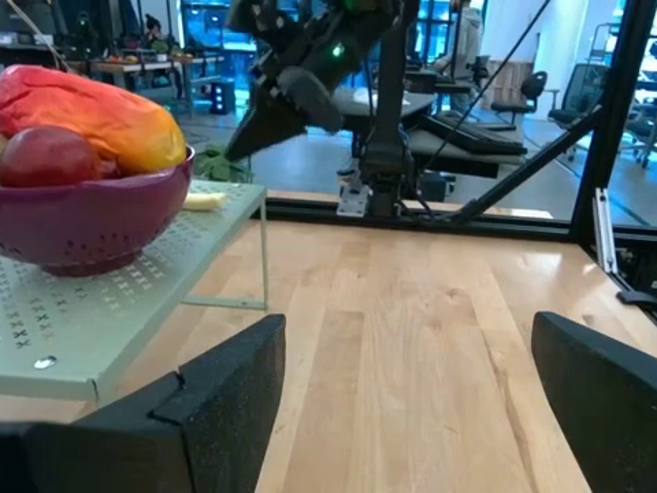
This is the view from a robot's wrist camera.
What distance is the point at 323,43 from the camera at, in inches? 14.9 inches
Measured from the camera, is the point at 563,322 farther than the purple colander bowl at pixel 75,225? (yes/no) No
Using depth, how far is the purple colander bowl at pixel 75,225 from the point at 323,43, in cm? 24.7 centimetres
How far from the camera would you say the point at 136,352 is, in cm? 24.2 centimetres
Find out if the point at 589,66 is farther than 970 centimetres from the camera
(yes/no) No
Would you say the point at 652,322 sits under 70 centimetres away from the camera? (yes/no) Yes
